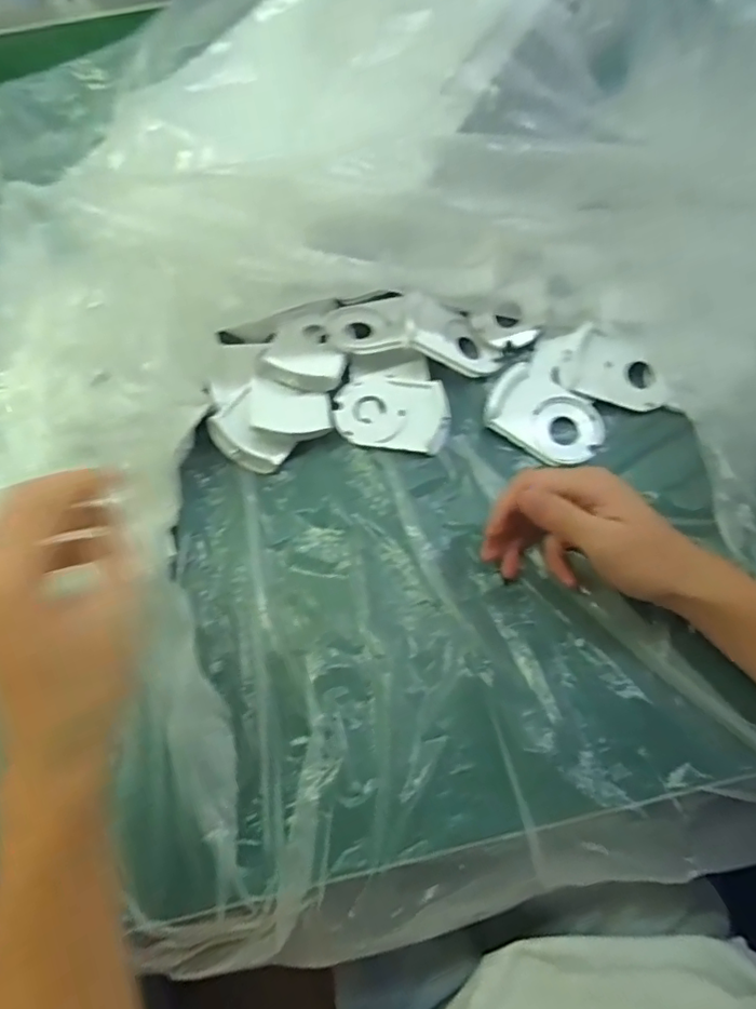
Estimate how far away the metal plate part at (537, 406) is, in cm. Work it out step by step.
Endpoints: (493, 384), (596, 453)
Physical size ≈ 9.1 cm
Size in pixels = √((596 − 493)² + (453 − 384)²) = 124 px
Focal length ≈ 600 px
Depth = focal length × physical size / size in pixels = 600 × 9.1 / 124 = 44.0 cm
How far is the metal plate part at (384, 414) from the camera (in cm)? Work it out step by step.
Endpoints: (334, 406), (450, 420)
Physical size ≈ 8.7 cm
Size in pixels = √((450 − 334)² + (420 − 406)²) = 117 px
Depth = focal length × physical size / size in pixels = 600 × 8.7 / 117 = 44.6 cm
